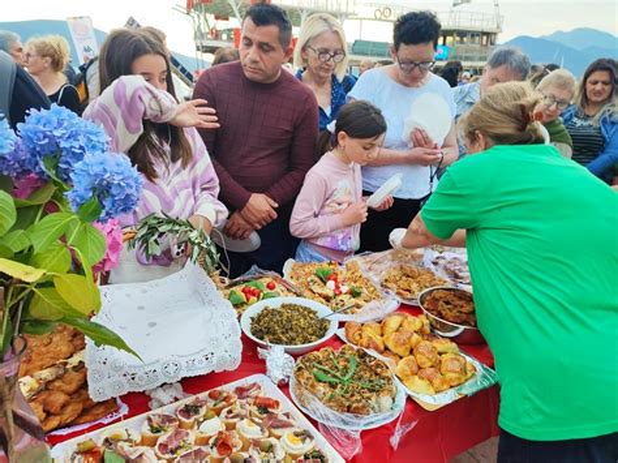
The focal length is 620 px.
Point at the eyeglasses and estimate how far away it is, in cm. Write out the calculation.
Pixel: (413, 65)
Edges: (399, 65), (432, 65)
Span in pixels = 432 - 399 = 33 px
Real span: about 12.5 cm
Distance from the camera = focal length * real span / span in pixels = 620 * 12.5 / 33 = 234.8 cm
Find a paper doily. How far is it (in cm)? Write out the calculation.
Pixel: (163, 334)
Edges: (86, 364), (231, 307)
Span in pixels = sqrt((231 - 86)^2 + (364 - 307)^2) = 156 px
Real span: about 36.2 cm
Distance from the camera = focal length * real span / span in pixels = 620 * 36.2 / 156 = 143.9 cm
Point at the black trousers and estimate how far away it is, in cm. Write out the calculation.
Pixel: (267, 248)
Edges: (230, 275), (292, 205)
Span in pixels = sqrt((292 - 230)^2 + (275 - 205)^2) = 94 px
Real span: about 37.0 cm
Distance from the camera = focal length * real span / span in pixels = 620 * 37.0 / 94 = 244.0 cm
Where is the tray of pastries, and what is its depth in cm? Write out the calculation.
Pixel: (420, 358)
Edges: (347, 322), (483, 388)
Span in pixels = sqrt((483 - 347)^2 + (388 - 322)^2) = 151 px
Real span: about 38.9 cm
Distance from the camera = focal length * real span / span in pixels = 620 * 38.9 / 151 = 159.7 cm
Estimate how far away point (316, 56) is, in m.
2.547
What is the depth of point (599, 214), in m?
1.467
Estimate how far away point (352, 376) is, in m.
1.513
